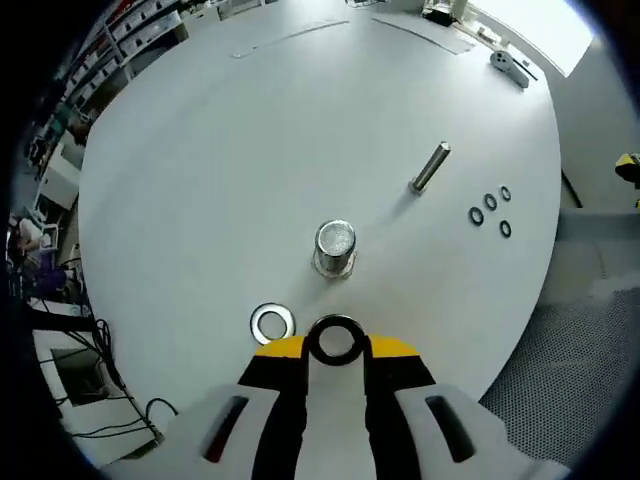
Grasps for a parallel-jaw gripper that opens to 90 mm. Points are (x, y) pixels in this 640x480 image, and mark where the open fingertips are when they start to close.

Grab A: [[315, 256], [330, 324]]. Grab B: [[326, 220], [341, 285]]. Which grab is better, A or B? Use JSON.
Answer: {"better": "B", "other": "finger_hits_object"}

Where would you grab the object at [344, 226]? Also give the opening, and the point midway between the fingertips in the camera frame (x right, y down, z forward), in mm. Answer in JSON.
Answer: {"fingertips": [[301, 253], [366, 250]], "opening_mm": 39, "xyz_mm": [1, 6, 126]}

